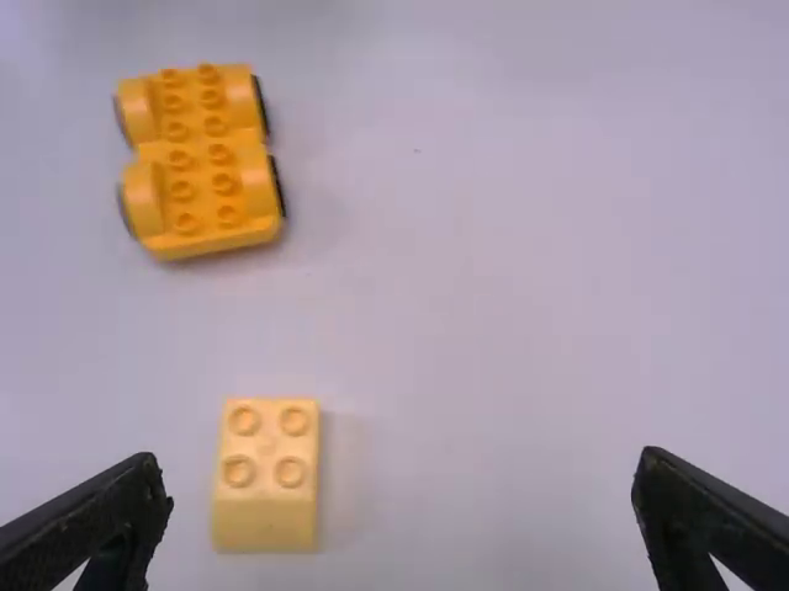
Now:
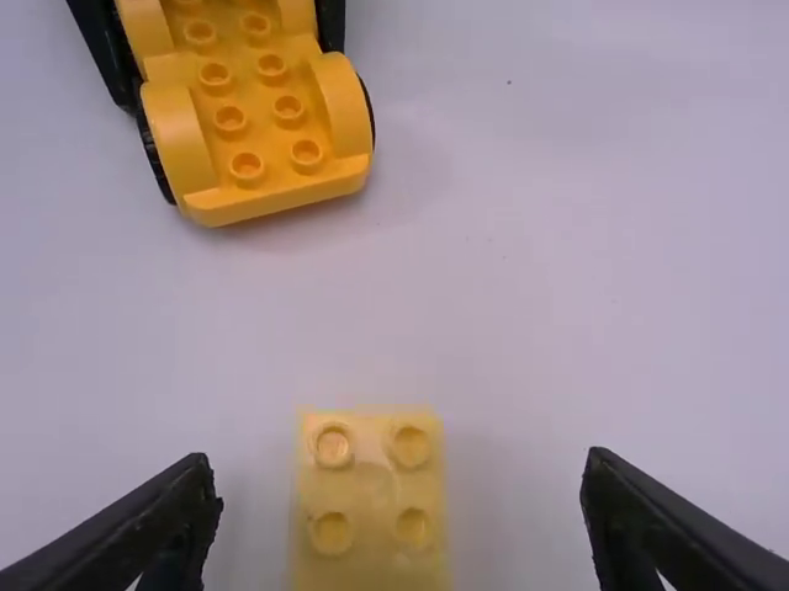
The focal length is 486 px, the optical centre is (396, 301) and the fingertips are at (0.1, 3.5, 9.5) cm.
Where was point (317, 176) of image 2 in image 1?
[234, 229]
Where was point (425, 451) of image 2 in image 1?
[302, 423]
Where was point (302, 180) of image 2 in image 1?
[224, 232]
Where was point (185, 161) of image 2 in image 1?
[144, 216]
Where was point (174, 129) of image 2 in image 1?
[138, 195]
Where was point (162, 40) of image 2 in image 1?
[149, 132]
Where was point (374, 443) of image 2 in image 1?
[271, 418]
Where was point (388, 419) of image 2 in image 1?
[281, 403]
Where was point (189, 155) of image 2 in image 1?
[146, 212]
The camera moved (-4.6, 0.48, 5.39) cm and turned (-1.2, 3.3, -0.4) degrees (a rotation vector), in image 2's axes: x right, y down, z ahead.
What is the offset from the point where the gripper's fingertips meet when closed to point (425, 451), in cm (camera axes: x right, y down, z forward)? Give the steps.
Match in image 1: (302, 423)
Lens distortion: small
Corrected for the turn = (302, 423) rotated by (1.2, -3.3, 0.4) degrees = (272, 413)
Shift in x = 272 - 425 = -153 px
Pixels from centre = 272 - 396 = -124 px
Depth = (focal length * move right - pixels from centre * move ahead) / shift = (486 * (-4.6) - (-124) * 5.39) / (-153) = (-2235.6 - (-668.36)) / (-153) = -1567.24 / (-153) = 10.2 cm
Right of the camera = (x - centre x) * depth / focal length = (425 - 396) * 10.2 / 486 = 0.6 cm
Down from the camera = (y - centre y) * depth / focal length = (451 - 301) * 10.2 / 486 = 3.1 cm
From the fingertips = (right, down, depth) - fingertips = (0.6, 3.1, 10.2) - (0.1, 3.5, 9.5) = (0.5, -0.4, 0.7) cm
Is that point where the fingertips would close? maybe
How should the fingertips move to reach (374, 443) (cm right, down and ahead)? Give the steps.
Match in image 1: (271, 418)
Lens distortion: small
Corrected for the turn = (271, 418) rotated by (1.2, -3.3, 0.4) degrees = (241, 408)
Shift in x = 241 - 374 = -133 px
Pixels from centre = 241 - 396 = -155 px
Depth = (focal length * move right - pixels from centre * move ahead) / shift = (486 * (-4.6) - (-155) * 5.39) / (-133) = (-2235.6 - (-835.45)) / (-133) = -1400.15 / (-133) = 10.5 cm
Right of the camera = (x - centre x) * depth / focal length = (374 - 396) * 10.5 / 486 = -0.5 cm
Down from the camera = (y - centre y) * depth / focal length = (443 - 301) * 10.5 / 486 = 3.1 cm
From the fingertips = (right, down, depth) - fingertips = (-0.5, 3.1, 10.5) - (0.1, 3.5, 9.5) = (-0.6, -0.4, 1.0) cm
Is that point where the fingertips would close? maybe
